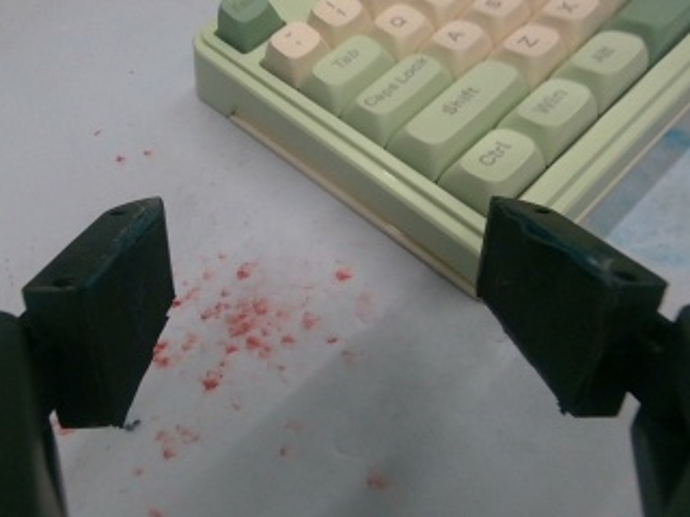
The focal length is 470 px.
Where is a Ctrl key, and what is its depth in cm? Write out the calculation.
Pixel: (501, 166)
Endpoints: (464, 201), (527, 138)
Apparent size = √((527 − 464)² + (201 − 138)²) = 89 px
Actual size ≈ 2.2 cm
Depth = focal length × actual size / apparent size = 470 × 2.2 / 89 = 11.6 cm
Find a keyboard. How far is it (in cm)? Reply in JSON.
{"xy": [440, 104], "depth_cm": 13.1}
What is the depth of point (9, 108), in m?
0.227
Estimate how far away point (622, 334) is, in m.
0.073
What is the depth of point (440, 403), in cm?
12.0
